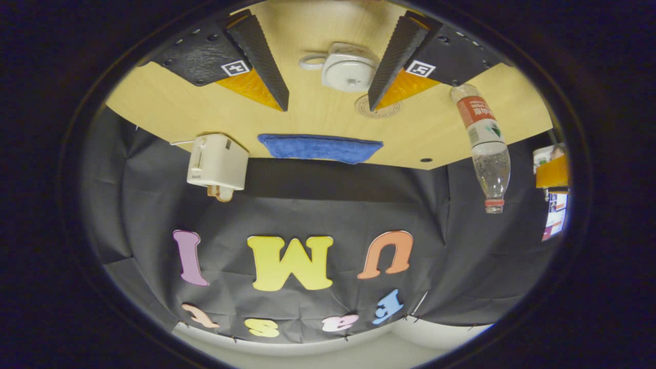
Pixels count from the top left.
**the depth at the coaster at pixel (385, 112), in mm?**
299 millimeters

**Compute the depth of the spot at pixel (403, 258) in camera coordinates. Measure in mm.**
739 millimeters

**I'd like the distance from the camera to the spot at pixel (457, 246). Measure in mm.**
699 millimeters

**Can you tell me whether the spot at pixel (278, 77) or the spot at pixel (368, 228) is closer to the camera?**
the spot at pixel (278, 77)

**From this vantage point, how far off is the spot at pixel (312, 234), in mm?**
631 millimeters

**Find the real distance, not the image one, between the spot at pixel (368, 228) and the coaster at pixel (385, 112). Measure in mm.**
567 millimeters

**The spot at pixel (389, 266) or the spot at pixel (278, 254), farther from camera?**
the spot at pixel (389, 266)

